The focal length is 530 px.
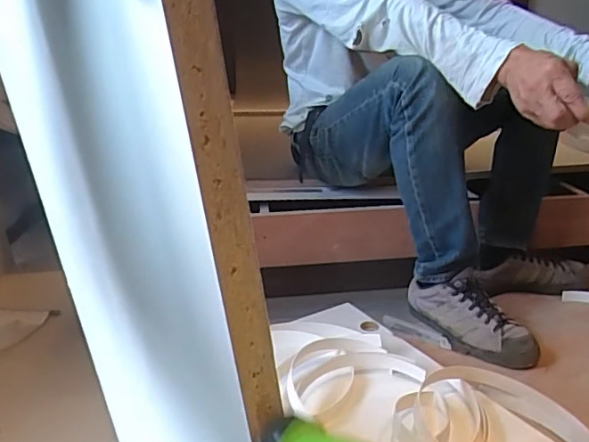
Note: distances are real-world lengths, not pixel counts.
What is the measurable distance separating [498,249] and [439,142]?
35.0 cm

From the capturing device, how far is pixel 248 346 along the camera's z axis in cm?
23.9

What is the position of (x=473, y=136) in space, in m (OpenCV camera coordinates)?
(0.377, -0.177, 1.094)

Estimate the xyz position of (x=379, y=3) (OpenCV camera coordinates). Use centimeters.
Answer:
(12.9, -33.1, 79.8)

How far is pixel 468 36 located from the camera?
0.713 metres

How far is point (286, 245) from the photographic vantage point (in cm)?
112.3

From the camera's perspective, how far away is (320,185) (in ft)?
3.807

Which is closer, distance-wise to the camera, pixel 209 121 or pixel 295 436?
pixel 209 121

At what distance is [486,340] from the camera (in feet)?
2.794

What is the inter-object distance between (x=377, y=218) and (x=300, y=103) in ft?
0.963

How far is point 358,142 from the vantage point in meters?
0.955

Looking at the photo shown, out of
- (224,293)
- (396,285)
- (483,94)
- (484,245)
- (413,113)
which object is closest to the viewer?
(224,293)

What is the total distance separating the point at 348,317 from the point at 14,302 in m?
0.898

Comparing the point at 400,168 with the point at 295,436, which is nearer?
the point at 295,436

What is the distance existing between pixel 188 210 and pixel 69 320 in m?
1.217

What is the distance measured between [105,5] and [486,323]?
0.807 metres

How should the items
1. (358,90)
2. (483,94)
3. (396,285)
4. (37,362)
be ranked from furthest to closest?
1. (396,285)
2. (37,362)
3. (358,90)
4. (483,94)

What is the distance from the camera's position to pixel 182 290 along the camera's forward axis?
0.261m

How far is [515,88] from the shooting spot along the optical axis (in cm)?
65.2

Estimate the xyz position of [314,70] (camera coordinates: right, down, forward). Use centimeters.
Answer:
(4.1, -31.2, 109.7)

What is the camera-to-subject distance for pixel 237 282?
8.95 inches

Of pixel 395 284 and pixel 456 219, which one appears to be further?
pixel 395 284

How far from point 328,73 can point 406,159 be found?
33.5cm
